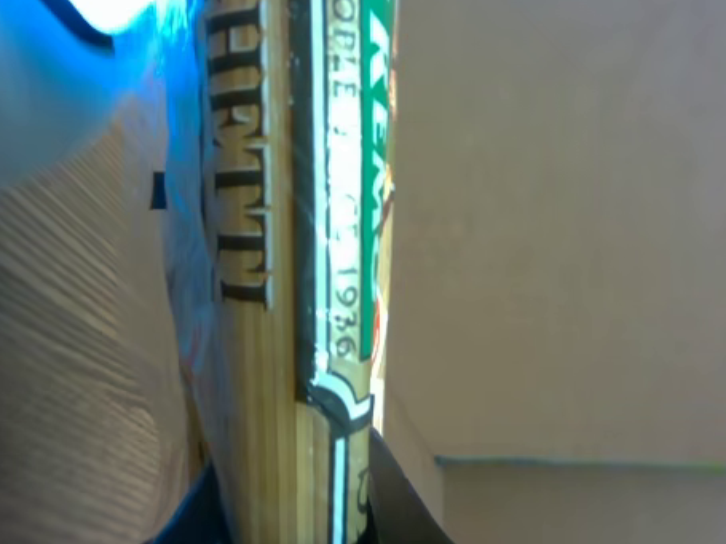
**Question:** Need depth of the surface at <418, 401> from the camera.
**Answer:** Close to 609 millimetres.

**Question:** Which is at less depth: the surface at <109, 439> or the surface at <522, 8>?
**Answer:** That would be the surface at <109, 439>.

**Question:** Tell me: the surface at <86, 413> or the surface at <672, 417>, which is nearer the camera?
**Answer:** The nearer one is the surface at <86, 413>.

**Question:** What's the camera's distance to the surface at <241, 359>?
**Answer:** Its depth is about 62 millimetres.

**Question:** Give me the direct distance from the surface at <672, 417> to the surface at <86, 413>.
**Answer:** About 575 millimetres.

